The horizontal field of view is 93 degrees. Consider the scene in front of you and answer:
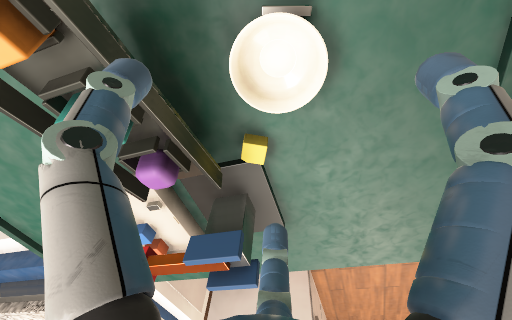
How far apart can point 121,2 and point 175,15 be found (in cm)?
7.4

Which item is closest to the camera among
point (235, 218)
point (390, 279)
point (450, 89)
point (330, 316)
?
point (450, 89)

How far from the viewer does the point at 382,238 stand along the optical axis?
0.61m

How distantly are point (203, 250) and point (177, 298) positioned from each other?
1.04 meters

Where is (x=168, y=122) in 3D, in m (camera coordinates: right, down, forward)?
(-0.103, -0.044, 0.286)

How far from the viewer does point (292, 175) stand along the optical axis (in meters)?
0.51

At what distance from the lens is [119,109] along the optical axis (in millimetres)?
86

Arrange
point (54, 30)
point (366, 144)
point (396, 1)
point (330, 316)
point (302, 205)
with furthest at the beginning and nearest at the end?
point (330, 316), point (302, 205), point (366, 144), point (396, 1), point (54, 30)

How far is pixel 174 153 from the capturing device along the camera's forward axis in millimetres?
349

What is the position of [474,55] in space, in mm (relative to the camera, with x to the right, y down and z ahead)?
(307, -147, 342)

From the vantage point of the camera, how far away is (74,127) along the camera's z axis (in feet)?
0.23

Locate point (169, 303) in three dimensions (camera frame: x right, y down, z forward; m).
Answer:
(-0.422, 0.700, 1.189)

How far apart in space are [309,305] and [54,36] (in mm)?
2118

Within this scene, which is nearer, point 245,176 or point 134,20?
point 134,20

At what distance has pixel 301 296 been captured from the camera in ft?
6.29

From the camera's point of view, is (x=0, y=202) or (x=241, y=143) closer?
(x=241, y=143)

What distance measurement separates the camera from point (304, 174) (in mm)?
503

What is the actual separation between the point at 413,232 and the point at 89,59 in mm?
708

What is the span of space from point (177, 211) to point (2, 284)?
3.288ft

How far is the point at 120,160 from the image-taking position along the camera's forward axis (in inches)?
13.92

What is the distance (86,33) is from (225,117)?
0.25 meters

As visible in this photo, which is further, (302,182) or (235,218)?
(302,182)

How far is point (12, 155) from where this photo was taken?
53.2 centimetres
